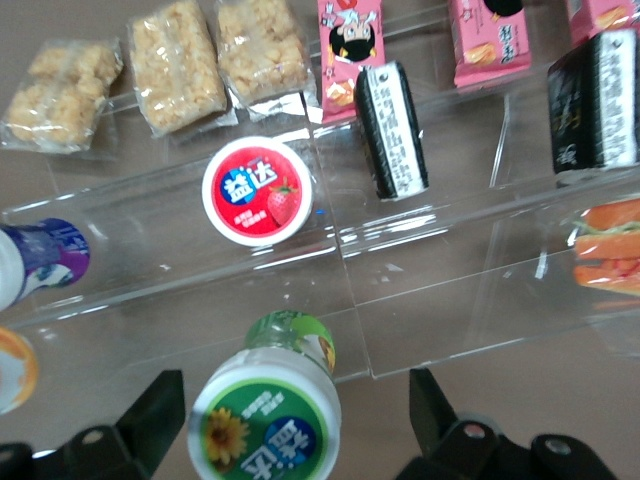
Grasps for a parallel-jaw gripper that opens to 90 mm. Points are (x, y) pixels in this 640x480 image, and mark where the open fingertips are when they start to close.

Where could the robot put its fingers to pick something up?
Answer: [[345, 150], [427, 131]]

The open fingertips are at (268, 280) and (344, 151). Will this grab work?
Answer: Yes

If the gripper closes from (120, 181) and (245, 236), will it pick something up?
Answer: No

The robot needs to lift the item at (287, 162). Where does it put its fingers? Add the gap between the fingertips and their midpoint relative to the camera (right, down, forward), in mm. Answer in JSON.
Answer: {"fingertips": [[250, 259], [285, 129]], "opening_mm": 76, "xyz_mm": [-32, -26, 221]}

